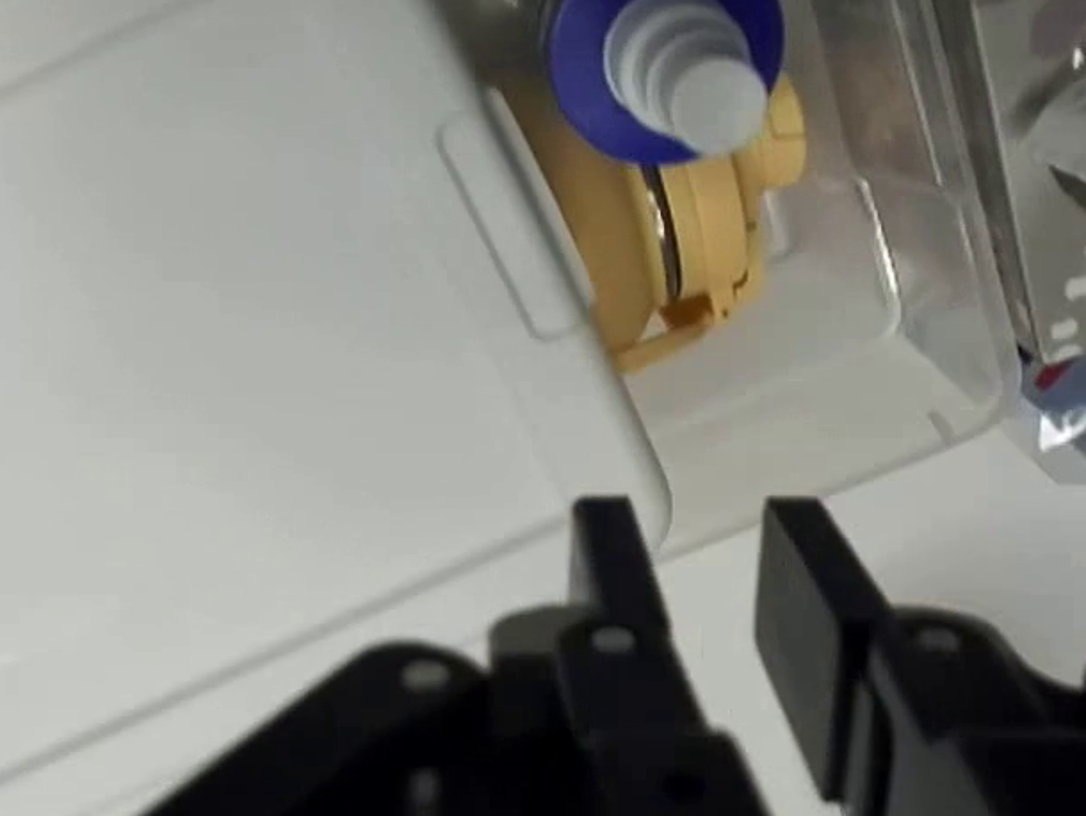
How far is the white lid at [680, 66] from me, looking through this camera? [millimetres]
The camera is 243 millimetres from the white lid at [680, 66].

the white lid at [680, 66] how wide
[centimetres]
Around 2.5 centimetres across.

